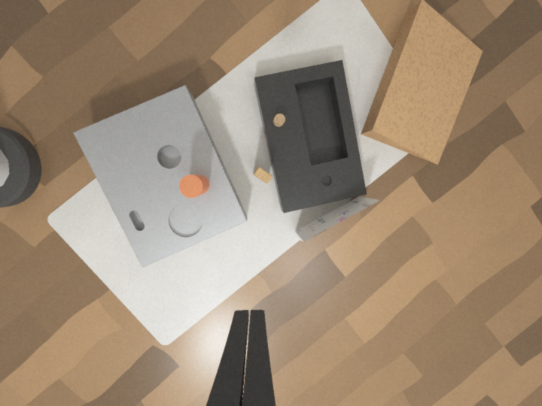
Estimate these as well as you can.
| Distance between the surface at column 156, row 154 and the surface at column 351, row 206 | 221 millimeters |
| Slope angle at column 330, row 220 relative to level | 90 deg |
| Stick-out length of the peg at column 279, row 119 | 12 millimeters |
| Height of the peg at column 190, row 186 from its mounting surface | 48 millimeters |
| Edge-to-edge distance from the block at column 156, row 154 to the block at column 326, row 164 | 42 millimeters |
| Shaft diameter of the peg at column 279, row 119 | 12 millimeters |
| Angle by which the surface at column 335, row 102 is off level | 85 deg |
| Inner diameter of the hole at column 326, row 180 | 12 millimeters |
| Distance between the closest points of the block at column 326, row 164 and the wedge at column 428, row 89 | 16 millimeters |
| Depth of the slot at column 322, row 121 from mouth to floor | 20 millimeters |
